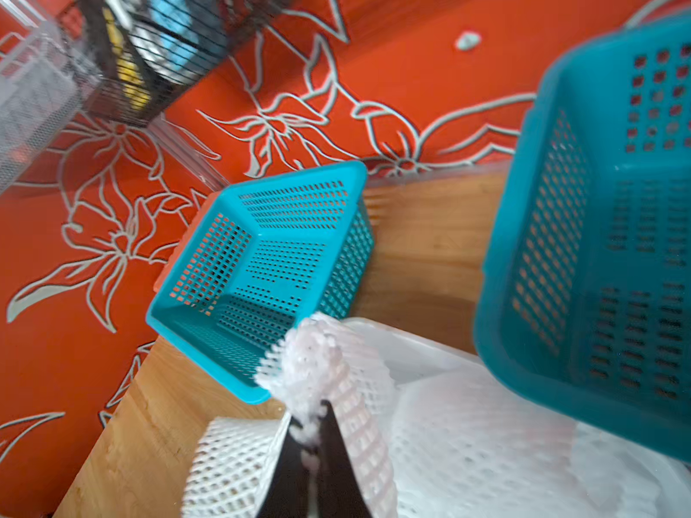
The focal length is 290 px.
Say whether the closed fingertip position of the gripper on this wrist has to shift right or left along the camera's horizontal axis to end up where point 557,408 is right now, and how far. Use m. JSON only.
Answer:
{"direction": "right", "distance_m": 0.107}

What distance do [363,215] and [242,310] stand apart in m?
0.281

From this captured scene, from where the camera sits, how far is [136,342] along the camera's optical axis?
2.050ft

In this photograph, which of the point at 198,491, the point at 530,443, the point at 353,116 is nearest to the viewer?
the point at 530,443

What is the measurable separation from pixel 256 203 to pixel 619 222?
46.3 cm

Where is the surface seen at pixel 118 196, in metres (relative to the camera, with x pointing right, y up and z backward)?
(-0.500, 0.129, -0.583)

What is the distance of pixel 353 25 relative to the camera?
0.318 m

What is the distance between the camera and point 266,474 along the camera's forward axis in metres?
0.200

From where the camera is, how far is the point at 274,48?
373 millimetres

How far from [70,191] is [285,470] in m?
0.721

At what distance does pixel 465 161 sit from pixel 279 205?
28.4cm

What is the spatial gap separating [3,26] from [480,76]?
744mm

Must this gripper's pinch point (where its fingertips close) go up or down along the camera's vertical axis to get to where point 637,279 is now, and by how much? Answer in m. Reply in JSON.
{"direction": "up", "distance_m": 0.034}

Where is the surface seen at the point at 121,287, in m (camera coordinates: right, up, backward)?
(-0.501, -0.059, -0.597)

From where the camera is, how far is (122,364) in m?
0.605

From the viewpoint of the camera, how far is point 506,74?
310mm

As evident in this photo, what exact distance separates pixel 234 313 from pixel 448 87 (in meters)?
0.446

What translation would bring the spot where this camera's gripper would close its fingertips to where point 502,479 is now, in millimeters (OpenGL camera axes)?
(92, -61, -72)

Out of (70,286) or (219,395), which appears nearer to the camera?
(219,395)

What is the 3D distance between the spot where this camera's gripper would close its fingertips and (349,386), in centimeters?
1.4

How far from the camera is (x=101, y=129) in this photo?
1.804 feet

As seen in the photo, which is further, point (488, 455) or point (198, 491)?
point (198, 491)

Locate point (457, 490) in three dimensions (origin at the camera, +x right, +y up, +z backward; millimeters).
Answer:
(62, -123, -177)

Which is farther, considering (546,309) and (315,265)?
(315,265)

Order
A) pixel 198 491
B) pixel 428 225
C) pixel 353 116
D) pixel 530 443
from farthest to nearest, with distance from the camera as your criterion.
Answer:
pixel 353 116 → pixel 428 225 → pixel 198 491 → pixel 530 443

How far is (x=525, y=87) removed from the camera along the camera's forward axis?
31.4 cm

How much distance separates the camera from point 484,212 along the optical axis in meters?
0.349
